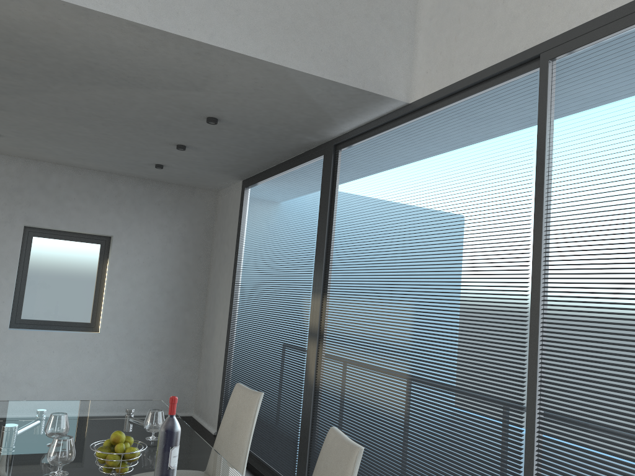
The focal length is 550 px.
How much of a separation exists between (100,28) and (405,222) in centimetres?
195

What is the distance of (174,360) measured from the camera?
6.44 meters

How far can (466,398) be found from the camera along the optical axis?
2623 mm

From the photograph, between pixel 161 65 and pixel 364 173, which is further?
pixel 364 173

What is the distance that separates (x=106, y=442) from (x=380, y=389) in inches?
65.7

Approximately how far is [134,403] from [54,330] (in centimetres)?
320

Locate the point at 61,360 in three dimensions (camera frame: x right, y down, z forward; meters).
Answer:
(-2.74, 1.31, 5.89)

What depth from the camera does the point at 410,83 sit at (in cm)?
338

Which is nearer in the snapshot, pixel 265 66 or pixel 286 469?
pixel 265 66

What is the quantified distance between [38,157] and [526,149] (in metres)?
5.03

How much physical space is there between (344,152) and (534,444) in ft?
8.04

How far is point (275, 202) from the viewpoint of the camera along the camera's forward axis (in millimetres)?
5134

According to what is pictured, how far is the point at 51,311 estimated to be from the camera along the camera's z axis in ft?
19.9

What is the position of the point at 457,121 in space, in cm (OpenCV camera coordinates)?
(76, -63, 299)

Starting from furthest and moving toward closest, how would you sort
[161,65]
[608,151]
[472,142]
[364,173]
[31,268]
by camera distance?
1. [31,268]
2. [364,173]
3. [161,65]
4. [472,142]
5. [608,151]

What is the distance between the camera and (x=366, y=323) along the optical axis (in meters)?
3.52

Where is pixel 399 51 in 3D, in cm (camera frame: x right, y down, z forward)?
(50, -114, 335)

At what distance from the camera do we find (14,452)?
224 centimetres

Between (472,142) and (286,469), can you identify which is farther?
(286,469)

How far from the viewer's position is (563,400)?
2.16m

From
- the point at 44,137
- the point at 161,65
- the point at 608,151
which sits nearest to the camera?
the point at 608,151

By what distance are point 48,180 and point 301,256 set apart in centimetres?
323

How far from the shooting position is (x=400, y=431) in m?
3.03
